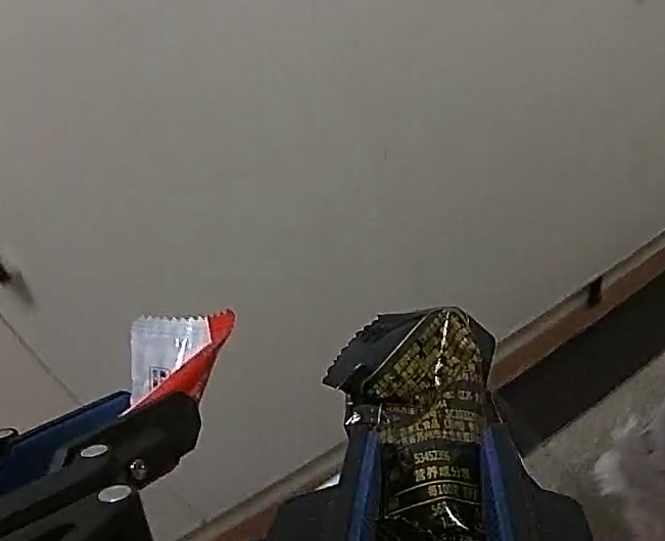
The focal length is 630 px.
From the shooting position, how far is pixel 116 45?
0.429m

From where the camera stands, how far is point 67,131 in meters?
0.449

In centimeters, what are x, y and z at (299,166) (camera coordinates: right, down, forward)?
(-3.1, -9.4, 56.6)

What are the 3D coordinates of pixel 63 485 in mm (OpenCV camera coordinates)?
(-51, 38, 104)

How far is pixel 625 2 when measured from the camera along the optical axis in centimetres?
61.2

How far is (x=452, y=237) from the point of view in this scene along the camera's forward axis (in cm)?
71.0

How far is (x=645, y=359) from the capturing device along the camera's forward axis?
0.865m

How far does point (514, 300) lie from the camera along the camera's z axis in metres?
0.837

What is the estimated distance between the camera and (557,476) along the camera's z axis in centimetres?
78.6

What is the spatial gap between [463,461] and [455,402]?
1.6 centimetres

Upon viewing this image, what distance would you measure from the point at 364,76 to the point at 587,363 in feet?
1.953

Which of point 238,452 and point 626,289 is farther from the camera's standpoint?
point 626,289

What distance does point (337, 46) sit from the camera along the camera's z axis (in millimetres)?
511

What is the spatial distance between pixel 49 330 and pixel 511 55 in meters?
0.519

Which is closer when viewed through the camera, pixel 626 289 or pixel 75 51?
pixel 75 51

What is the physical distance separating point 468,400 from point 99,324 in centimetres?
49.8
